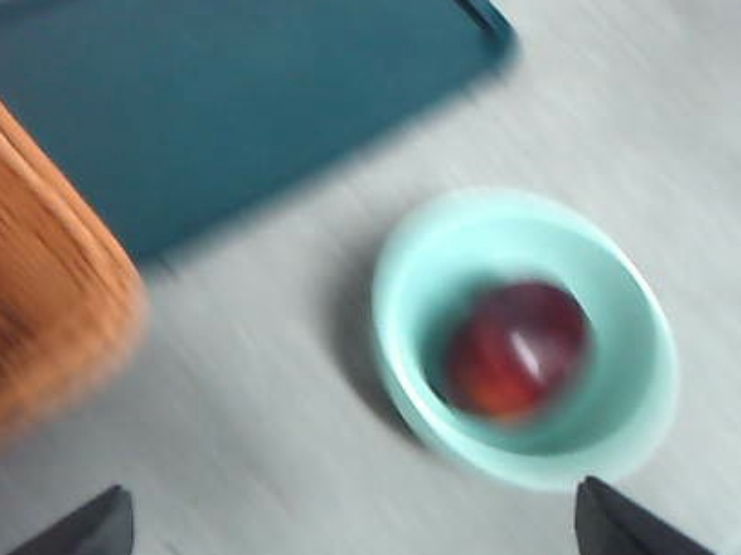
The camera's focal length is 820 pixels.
the bowl near x=416, y=284 left/right of gripper: Right
the plum near x=517, y=346 left-right relation to gripper: Right
